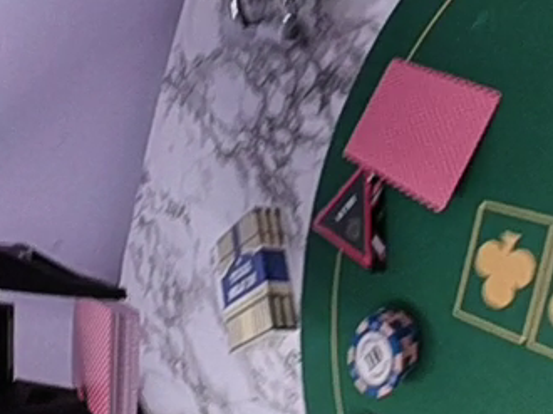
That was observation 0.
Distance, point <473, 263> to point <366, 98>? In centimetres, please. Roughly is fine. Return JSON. {"answer_cm": 13}
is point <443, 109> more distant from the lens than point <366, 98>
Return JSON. {"answer": false}
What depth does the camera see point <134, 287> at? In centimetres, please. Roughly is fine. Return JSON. {"answer_cm": 68}
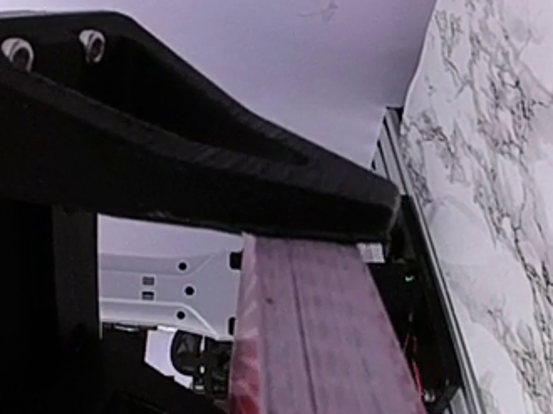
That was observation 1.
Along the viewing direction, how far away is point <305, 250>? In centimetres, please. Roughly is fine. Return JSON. {"answer_cm": 8}
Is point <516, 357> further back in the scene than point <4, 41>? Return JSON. {"answer": true}
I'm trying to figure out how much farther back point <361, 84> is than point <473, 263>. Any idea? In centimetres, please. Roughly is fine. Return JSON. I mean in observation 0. {"answer_cm": 9}
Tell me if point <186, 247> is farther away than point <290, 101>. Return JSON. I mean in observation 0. {"answer": true}
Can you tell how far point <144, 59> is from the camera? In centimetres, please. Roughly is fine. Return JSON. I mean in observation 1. {"answer_cm": 11}
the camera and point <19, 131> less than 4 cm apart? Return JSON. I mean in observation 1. {"answer": false}
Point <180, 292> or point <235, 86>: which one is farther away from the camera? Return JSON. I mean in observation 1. {"answer": "point <235, 86>"}
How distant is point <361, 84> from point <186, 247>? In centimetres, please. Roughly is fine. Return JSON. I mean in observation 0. {"answer_cm": 28}
